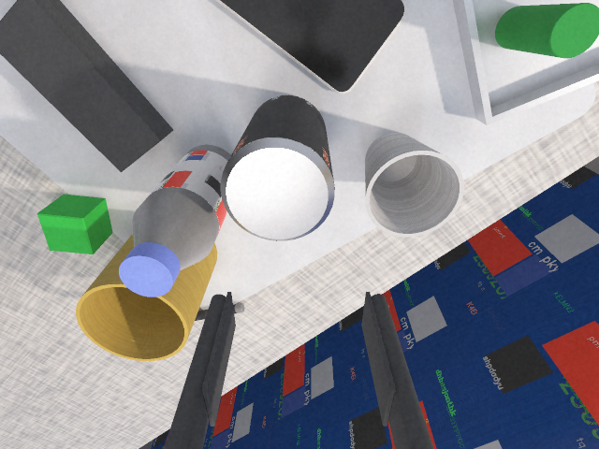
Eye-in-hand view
Q: Figure out the distance from the fingertips to the cup at pixel (410, 186). Use m.
A: 0.228
Q: How far off are the gripper fingertips from the block at pixel (80, 79)? Use m.
A: 0.254
Q: Please find the distance between the cylinder at pixel (549, 29) and the gripper's fingertips. Use m.
A: 0.217
Q: How much lateral travel brings the tool tip in line with the bottle? Use m.
A: 0.075 to the left
